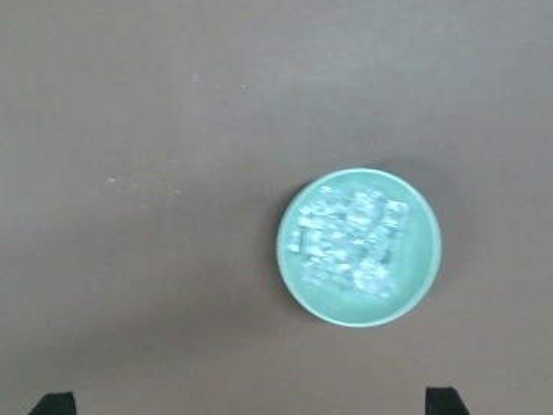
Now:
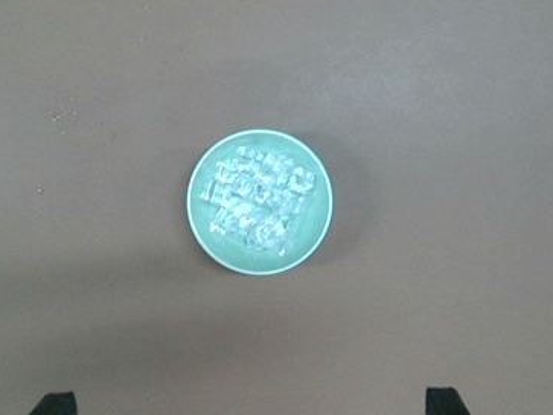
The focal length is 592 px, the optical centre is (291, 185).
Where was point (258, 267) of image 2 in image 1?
[362, 318]
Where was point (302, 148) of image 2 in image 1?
[392, 180]
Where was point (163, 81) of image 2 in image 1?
[227, 124]
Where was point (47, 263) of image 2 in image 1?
[128, 337]
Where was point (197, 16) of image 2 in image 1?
[254, 47]
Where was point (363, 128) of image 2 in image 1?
[452, 146]
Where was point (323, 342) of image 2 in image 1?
[436, 380]
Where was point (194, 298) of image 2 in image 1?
[291, 352]
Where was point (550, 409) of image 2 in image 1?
out of view
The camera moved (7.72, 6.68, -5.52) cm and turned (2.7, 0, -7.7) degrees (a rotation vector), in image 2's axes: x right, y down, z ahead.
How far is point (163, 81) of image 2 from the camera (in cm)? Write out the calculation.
Match in image 1: (227, 124)
Lens distortion: small
With the camera's turn undone = (227, 124) rotated by (-2.7, 0, 7.7) degrees = (234, 144)
Shift in x = 234 - 163 = 71 px
Pixels from centre = 234 - 291 = -57 px
Depth = (focal length * move right - pixels from centre * move ahead) / shift = (592 * 7.72 - (-57) * (-5.52)) / 71 = (4570.24 - 314.64) / 71 = 4255.6 / 71 = 59.9 cm
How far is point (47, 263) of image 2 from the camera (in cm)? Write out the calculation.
Match in image 1: (128, 337)
Lens distortion: small
With the camera's turn undone = (128, 337) rotated by (-2.7, 0, 7.7) degrees = (105, 343)
Shift in y = 343 - 263 = 80 px
Pixels from centre = 343 - 185 = 158 px
Depth = (focal length * move down - pixels from centre * move ahead) / shift = (592 * 6.68 - 158 * (-5.52)) / 80 = (3954.56 - (-872.16)) / 80 = 4826.72 / 80 = 60.3 cm
